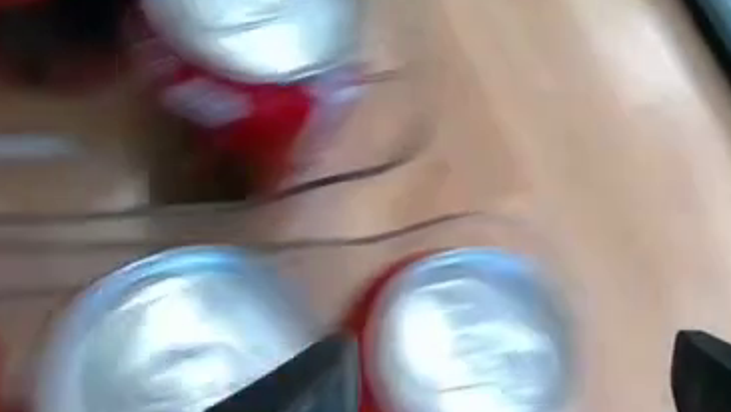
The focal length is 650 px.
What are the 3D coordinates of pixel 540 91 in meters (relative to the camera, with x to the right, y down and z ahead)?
(0.104, -0.068, 0.383)

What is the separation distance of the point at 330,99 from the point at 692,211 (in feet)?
0.93

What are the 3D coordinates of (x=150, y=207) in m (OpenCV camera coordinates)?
(-0.088, 0.001, 0.293)

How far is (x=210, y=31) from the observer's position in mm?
184

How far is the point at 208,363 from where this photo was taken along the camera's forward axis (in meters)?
0.15

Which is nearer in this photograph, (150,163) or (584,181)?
(150,163)

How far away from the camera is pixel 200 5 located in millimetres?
186

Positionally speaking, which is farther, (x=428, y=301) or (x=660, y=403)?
(x=660, y=403)

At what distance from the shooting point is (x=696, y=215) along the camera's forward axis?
37.8cm

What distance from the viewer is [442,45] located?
376mm

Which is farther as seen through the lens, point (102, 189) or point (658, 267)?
point (658, 267)

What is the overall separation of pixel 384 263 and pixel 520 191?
0.09 meters

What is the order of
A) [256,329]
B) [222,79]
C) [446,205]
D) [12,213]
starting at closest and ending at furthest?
1. [256,329]
2. [222,79]
3. [12,213]
4. [446,205]

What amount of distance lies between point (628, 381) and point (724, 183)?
0.535 ft

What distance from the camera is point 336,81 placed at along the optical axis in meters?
0.19

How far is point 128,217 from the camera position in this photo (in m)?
0.29

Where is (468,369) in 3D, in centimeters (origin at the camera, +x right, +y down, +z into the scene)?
(2.6, 4.1, 16.3)

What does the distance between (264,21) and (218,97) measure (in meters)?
0.03

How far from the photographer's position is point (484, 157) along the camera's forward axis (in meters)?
0.35

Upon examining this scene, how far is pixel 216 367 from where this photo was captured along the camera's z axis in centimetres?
14.8

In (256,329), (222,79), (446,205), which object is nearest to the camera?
(256,329)

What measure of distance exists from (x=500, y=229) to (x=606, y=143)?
0.331 feet
